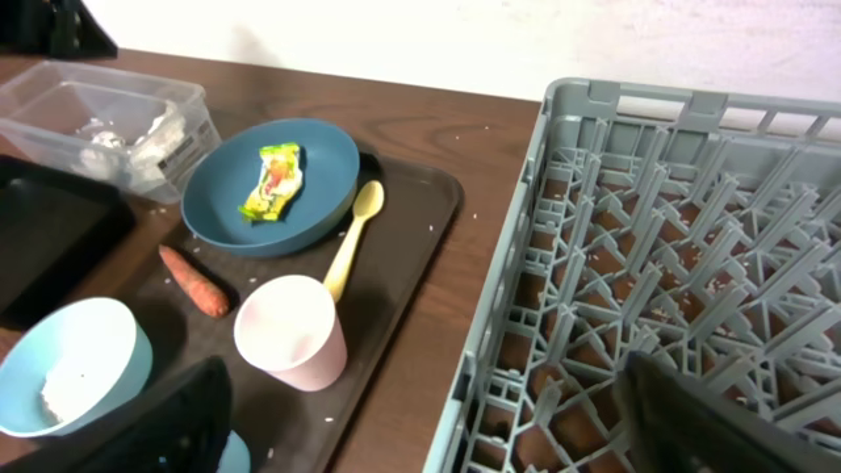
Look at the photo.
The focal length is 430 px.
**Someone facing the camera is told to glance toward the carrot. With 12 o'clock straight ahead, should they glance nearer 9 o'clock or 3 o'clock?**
3 o'clock.

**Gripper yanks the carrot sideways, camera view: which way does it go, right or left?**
Right.

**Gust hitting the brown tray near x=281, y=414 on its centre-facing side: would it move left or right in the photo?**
Left.

